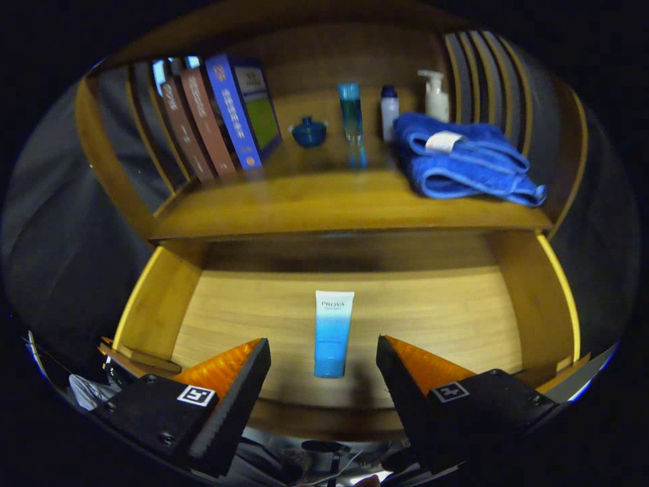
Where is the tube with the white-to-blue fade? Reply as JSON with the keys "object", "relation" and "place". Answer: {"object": "tube", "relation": "in", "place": "open drawer"}
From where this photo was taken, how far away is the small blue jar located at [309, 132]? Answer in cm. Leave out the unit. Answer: 34.3
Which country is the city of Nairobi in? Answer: Nairobi is in Kenya.
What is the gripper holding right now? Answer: Nothing
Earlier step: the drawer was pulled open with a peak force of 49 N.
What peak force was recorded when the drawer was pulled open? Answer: 49 N
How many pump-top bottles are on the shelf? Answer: One
